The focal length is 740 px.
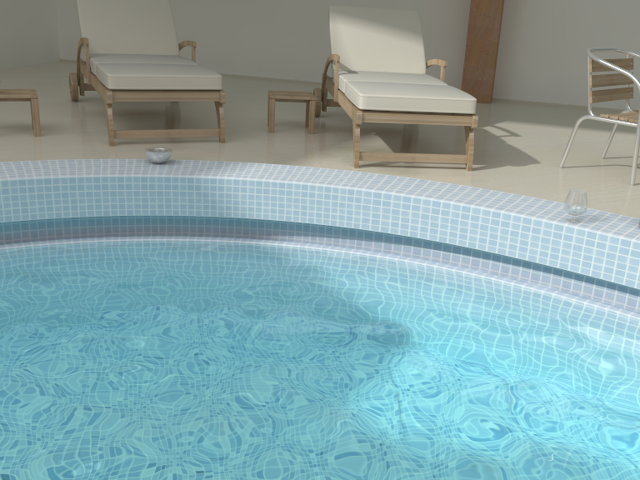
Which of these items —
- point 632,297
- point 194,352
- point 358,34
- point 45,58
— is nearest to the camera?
point 194,352

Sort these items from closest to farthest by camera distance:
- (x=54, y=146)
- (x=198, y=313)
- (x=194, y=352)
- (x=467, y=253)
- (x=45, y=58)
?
(x=194, y=352)
(x=198, y=313)
(x=467, y=253)
(x=54, y=146)
(x=45, y=58)

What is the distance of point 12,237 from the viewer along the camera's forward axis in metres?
3.62

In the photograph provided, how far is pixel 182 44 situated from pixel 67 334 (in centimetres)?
356

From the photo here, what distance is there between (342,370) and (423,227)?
46.3 inches

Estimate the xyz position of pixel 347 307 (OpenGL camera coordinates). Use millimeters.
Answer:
(116, -282, -3059)

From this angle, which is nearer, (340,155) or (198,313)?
(198,313)

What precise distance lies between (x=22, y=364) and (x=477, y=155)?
3.27 meters

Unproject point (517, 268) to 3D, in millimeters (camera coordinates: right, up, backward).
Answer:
(932, -136, -3462)

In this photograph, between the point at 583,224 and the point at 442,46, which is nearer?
the point at 583,224

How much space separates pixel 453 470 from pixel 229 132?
11.8 ft

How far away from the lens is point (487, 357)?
2.69 meters

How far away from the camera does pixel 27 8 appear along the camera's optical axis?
8084mm

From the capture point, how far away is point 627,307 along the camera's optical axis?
3.19m

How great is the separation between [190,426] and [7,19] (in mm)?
6894

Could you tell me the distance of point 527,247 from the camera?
3304 millimetres

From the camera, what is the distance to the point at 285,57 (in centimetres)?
800

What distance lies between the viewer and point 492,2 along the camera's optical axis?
6.98 metres

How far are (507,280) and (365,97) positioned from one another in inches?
56.1

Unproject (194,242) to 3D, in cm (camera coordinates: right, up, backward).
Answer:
(-63, -2, -373)

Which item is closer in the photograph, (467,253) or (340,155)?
(467,253)

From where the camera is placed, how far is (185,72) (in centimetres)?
469

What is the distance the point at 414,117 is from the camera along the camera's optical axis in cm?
429
